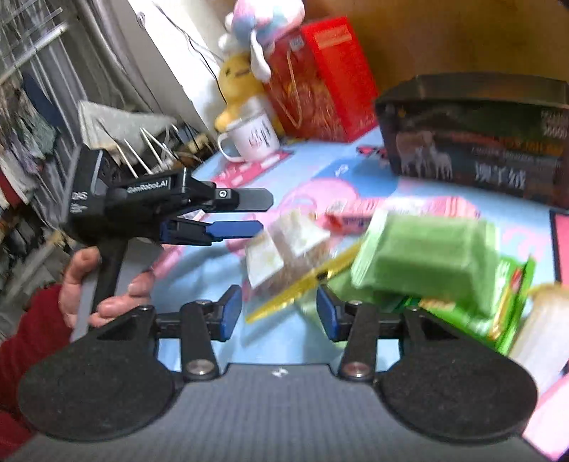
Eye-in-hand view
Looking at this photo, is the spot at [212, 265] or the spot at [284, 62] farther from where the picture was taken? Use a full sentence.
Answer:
In this photo, of the spot at [212, 265] and the spot at [284, 62], the more distant one is the spot at [284, 62].
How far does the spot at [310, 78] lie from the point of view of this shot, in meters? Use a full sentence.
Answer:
Seen from the camera, the spot at [310, 78] lies at a depth of 0.351 metres.
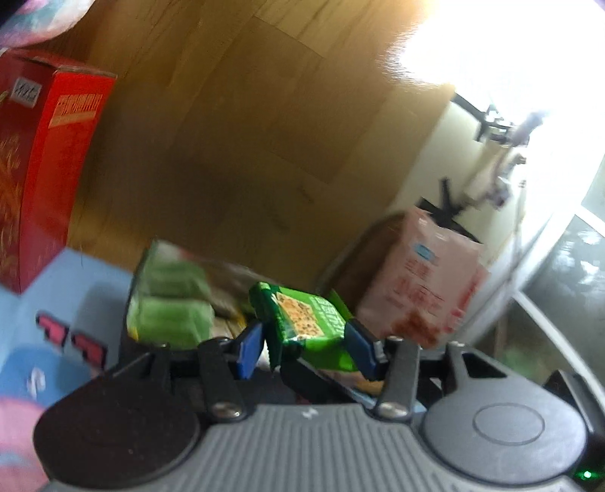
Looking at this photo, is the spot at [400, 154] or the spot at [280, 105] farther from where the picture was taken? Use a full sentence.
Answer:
In this photo, of the spot at [400, 154] and the spot at [280, 105], the more distant one is the spot at [400, 154].
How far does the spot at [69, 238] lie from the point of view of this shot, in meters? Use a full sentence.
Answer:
Seen from the camera, the spot at [69, 238] lies at a depth of 0.230 metres.
